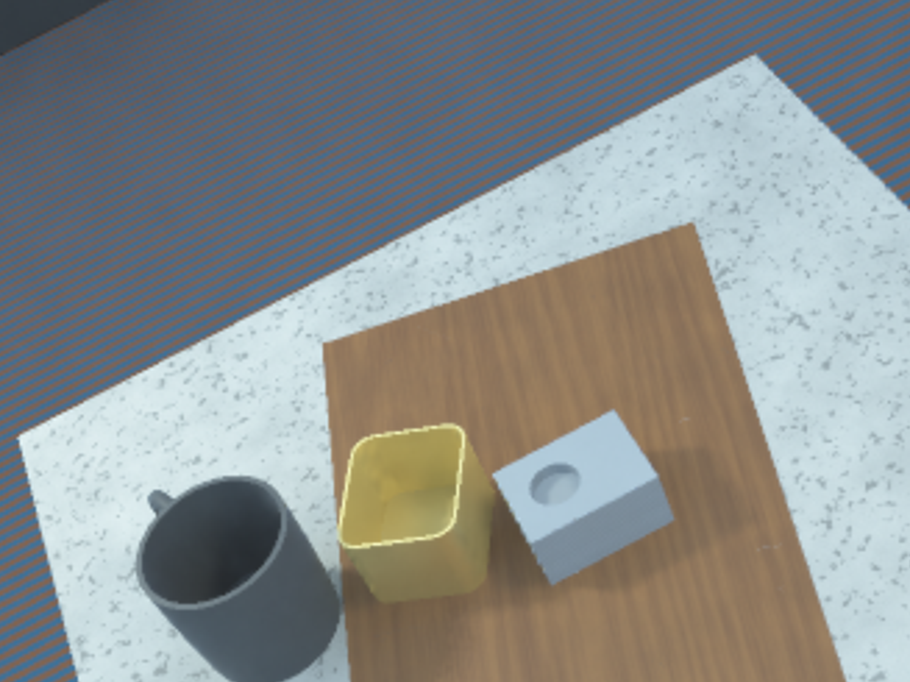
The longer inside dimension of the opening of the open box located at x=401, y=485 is 7cm.
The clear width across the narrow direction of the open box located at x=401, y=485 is 6cm.
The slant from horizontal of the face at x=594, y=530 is 89 deg.
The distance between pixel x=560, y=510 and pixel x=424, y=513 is 10cm.
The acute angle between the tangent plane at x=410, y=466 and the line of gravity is 0 deg.
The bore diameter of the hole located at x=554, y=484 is 3cm.
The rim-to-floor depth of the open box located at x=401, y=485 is 5cm.
